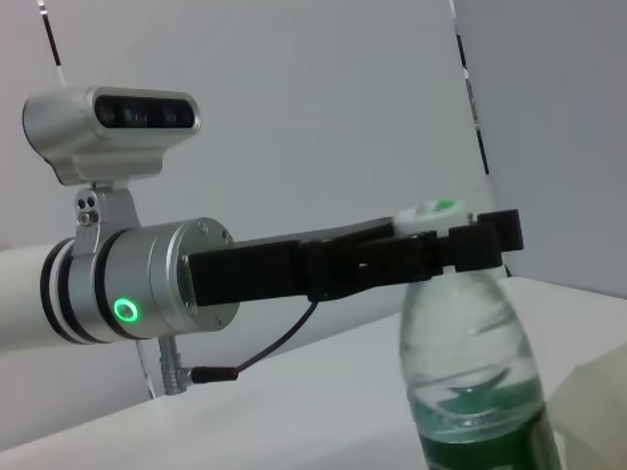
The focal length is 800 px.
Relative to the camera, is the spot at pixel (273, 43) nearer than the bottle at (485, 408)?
no

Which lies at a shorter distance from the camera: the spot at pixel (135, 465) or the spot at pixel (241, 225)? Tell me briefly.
Going with the spot at pixel (135, 465).

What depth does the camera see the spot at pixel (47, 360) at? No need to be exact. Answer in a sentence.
I'd say 79 centimetres.

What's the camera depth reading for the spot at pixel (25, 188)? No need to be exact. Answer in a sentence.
That's 77 centimetres.

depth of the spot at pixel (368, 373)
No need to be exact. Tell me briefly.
Looks like 70 centimetres.

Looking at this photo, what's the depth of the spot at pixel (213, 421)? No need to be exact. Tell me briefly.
Depth: 68 centimetres.

